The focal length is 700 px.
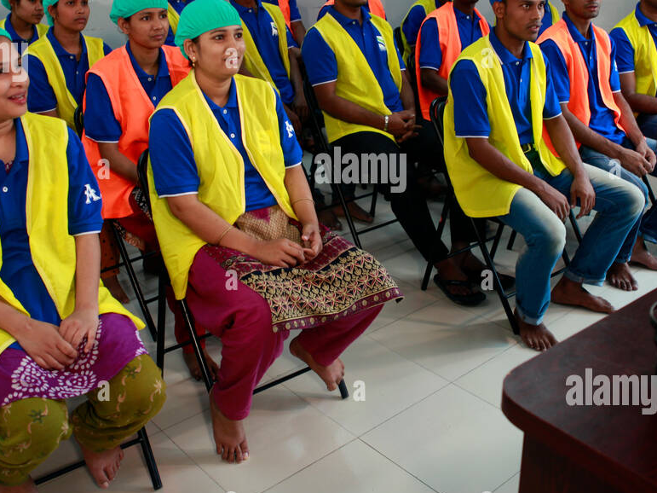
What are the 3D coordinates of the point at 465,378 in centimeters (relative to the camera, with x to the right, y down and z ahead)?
(52, 49, 266)

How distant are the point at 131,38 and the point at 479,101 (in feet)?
4.93

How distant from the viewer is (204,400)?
261cm

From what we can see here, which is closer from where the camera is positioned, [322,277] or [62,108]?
[322,277]

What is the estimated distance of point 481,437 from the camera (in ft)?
7.65

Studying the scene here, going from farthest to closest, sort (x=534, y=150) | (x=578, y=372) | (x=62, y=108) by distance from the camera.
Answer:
1. (x=62, y=108)
2. (x=534, y=150)
3. (x=578, y=372)

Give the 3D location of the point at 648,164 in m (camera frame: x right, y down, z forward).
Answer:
(1.54, -0.39, 3.29)

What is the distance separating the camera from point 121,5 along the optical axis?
9.75 ft

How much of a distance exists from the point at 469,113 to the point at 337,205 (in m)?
1.54

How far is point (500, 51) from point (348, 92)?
103 centimetres

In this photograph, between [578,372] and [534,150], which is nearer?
[578,372]

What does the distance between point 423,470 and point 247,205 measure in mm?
1023

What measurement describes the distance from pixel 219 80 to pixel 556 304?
1.84 metres

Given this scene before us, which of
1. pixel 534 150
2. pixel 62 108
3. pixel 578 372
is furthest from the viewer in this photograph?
pixel 62 108

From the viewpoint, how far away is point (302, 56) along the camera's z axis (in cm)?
364

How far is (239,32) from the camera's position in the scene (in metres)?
2.35

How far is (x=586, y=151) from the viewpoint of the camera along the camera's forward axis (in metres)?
3.25

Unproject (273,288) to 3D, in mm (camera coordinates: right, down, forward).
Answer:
(-166, 128, 2186)

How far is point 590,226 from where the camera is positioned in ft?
9.97

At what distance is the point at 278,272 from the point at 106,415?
0.65m

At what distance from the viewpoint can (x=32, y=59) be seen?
344cm

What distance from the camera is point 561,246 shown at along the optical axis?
2.71 m
